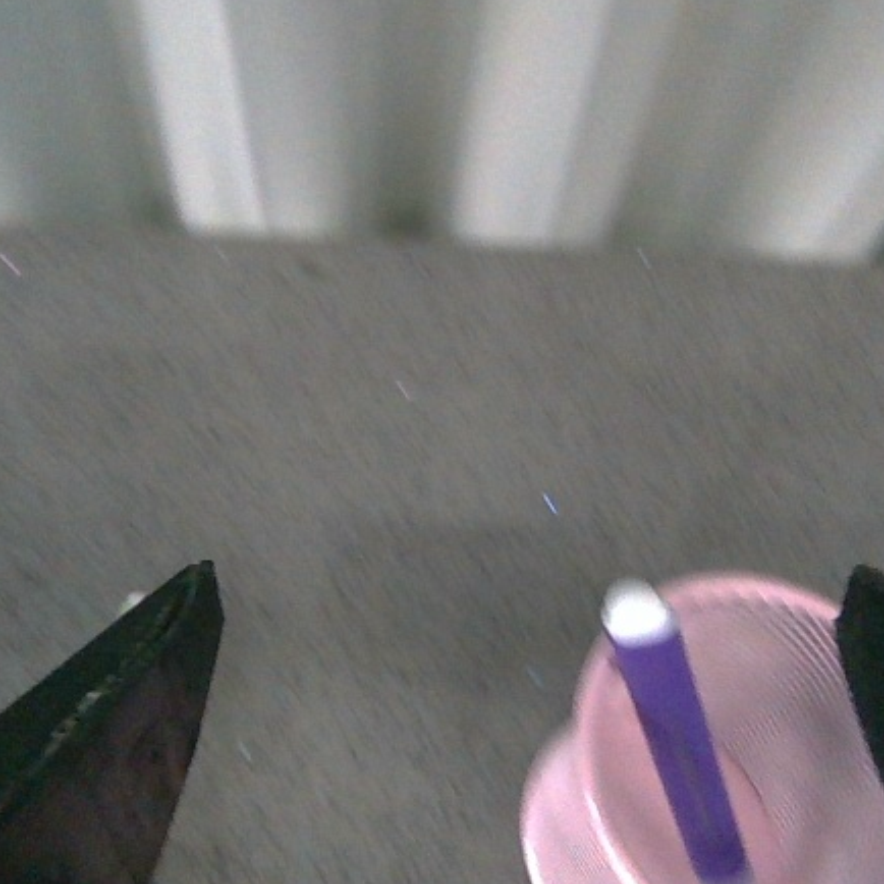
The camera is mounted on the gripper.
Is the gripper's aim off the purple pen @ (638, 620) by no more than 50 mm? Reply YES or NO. NO
